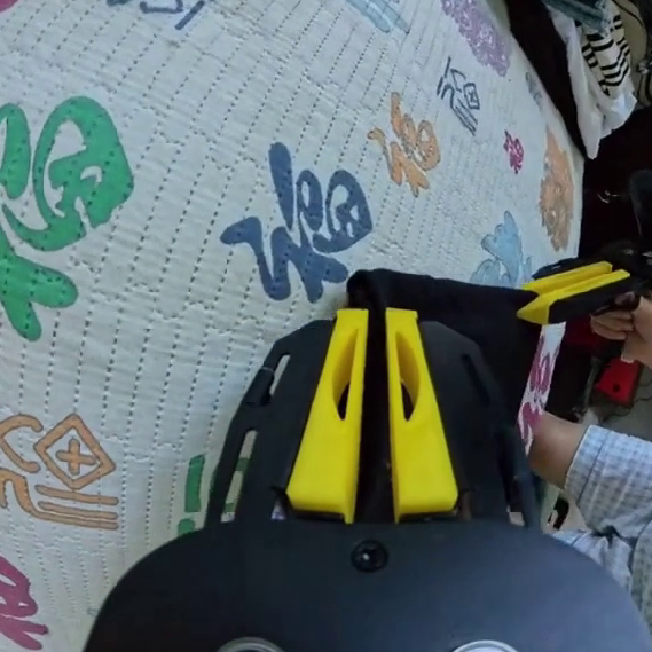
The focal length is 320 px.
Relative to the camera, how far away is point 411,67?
0.502 ft

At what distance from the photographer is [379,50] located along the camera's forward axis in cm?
13.9

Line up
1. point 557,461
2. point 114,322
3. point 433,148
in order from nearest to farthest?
point 114,322 → point 433,148 → point 557,461

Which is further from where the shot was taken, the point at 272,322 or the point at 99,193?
the point at 272,322

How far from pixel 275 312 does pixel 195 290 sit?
0.04 metres

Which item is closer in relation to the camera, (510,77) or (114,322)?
(114,322)

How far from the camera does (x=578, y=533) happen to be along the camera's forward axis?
34.8 centimetres

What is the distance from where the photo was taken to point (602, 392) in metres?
0.69

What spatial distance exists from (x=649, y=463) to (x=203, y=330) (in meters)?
0.58

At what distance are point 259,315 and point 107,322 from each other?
60 millimetres

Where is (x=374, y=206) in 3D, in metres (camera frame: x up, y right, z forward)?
(0.061, 0.024, 0.156)

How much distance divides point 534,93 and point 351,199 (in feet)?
1.05

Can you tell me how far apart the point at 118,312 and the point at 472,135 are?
24.4cm

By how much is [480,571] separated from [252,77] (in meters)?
0.17

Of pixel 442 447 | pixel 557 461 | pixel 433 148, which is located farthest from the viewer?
pixel 557 461

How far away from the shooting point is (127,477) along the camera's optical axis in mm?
113

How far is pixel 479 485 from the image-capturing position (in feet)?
0.20

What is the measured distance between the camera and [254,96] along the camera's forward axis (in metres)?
0.11

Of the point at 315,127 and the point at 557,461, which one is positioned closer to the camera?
the point at 315,127

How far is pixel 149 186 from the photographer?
100 millimetres

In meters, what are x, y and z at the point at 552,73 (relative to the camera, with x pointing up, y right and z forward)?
(0.320, 0.275, 0.257)

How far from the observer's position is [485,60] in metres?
0.19

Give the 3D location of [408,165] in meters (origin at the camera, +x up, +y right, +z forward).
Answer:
(0.091, 0.045, 0.164)
